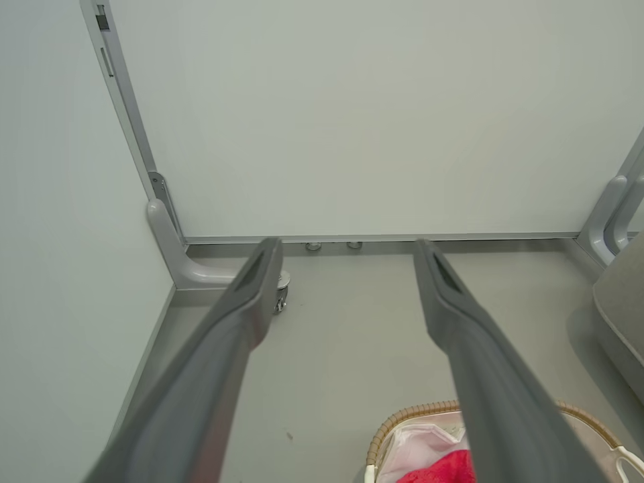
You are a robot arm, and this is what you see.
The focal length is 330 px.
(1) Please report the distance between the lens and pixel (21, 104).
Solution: 0.275 meters
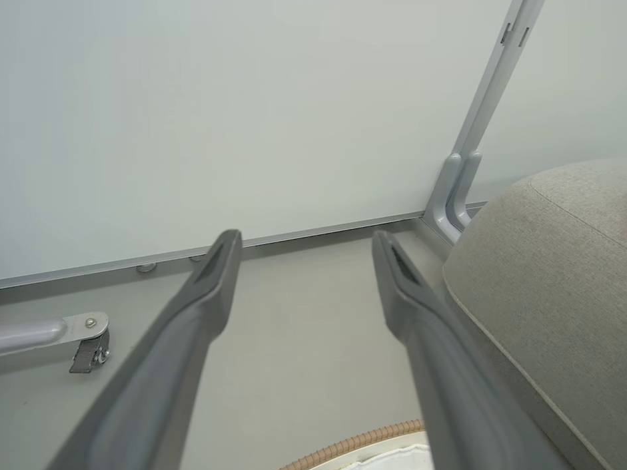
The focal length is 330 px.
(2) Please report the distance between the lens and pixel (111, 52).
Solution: 0.361 meters
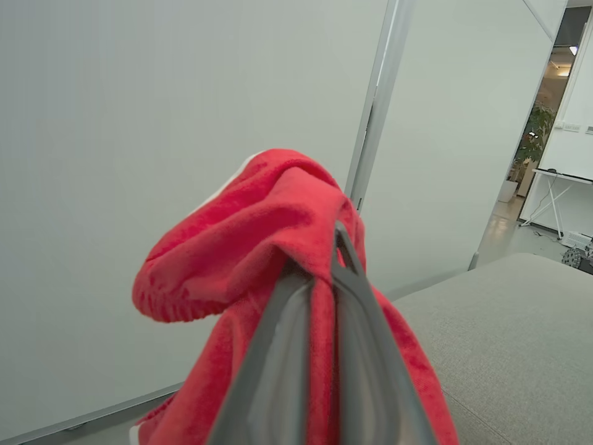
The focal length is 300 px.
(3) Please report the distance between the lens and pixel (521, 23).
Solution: 0.940 meters
